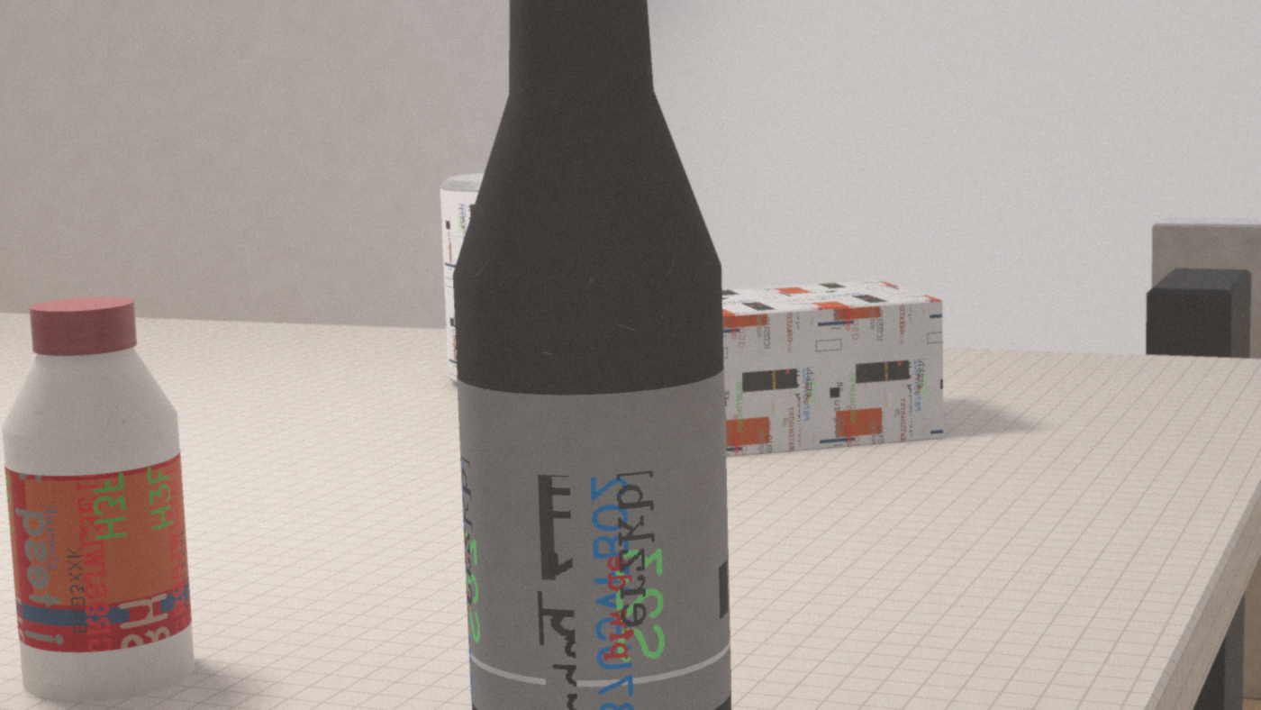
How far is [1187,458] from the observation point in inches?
34.38

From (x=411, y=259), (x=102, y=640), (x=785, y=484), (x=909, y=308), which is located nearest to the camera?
(x=102, y=640)

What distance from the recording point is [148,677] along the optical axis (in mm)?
606

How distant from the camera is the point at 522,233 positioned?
0.435 meters

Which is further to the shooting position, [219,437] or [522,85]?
[219,437]

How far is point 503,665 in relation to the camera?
1.483 feet

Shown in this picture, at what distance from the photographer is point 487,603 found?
1.487ft

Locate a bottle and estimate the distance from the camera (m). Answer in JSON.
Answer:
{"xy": [95, 511], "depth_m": 0.593}

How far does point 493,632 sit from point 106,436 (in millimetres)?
186

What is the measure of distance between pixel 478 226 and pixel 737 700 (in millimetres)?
199

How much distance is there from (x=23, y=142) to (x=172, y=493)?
150.90 inches

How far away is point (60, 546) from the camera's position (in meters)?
0.594

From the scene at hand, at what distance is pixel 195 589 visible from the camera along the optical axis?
71.7cm

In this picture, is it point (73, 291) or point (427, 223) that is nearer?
point (73, 291)

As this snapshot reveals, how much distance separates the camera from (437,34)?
17.665ft

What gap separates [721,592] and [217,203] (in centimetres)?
440.2

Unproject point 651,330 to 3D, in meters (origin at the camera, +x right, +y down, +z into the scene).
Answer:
(0.004, -0.005, 0.435)

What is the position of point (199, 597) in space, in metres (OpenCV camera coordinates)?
(-0.148, 0.083, 0.706)
